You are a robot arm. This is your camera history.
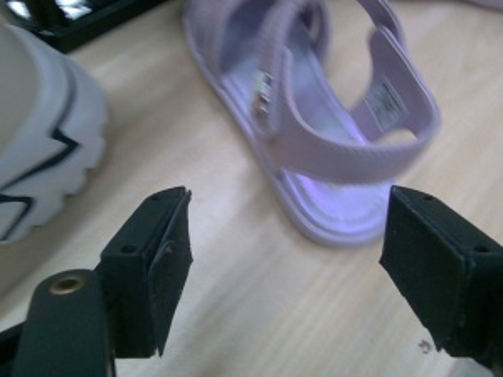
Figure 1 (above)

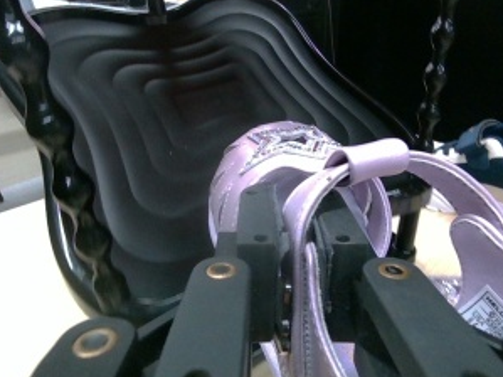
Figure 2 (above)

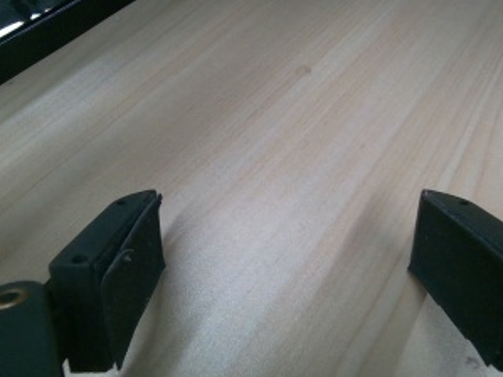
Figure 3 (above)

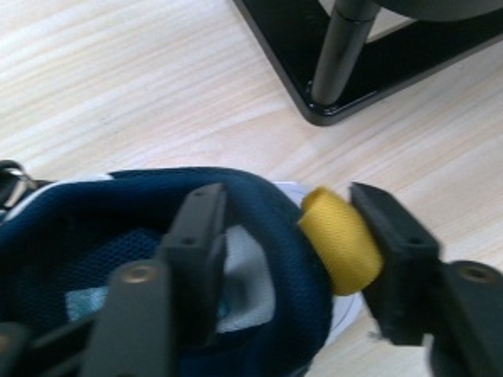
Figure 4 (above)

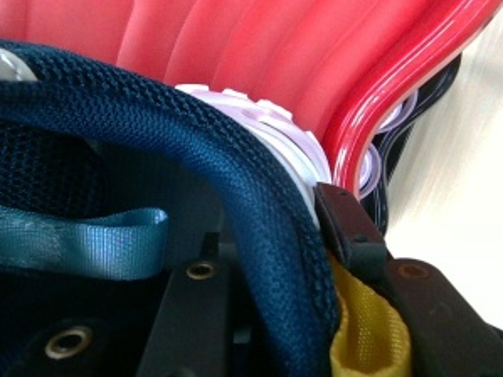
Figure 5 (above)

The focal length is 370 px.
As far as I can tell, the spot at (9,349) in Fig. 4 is 5 centimeters from the camera.
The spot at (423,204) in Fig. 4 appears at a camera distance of 19 centimeters.
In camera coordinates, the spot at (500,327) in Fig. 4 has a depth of 6 centimeters.
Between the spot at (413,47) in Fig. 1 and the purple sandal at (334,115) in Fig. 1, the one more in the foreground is the purple sandal at (334,115) in Fig. 1.
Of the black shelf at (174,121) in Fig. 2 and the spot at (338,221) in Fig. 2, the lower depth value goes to the spot at (338,221) in Fig. 2.
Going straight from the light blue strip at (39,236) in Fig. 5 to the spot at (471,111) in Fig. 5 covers 45 centimeters.
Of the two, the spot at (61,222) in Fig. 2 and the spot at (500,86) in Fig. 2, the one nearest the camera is the spot at (61,222) in Fig. 2.
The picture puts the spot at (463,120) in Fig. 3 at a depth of 13 centimeters.
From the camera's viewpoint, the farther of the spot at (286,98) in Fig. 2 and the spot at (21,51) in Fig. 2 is the spot at (286,98) in Fig. 2.
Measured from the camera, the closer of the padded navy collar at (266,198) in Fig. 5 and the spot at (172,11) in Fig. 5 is the padded navy collar at (266,198) in Fig. 5.
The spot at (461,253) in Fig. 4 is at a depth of 18 centimeters.
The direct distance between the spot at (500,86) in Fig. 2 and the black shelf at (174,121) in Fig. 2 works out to 120 centimeters.
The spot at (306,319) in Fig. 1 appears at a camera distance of 15 centimeters.
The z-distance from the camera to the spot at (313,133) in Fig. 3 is 13 centimeters.
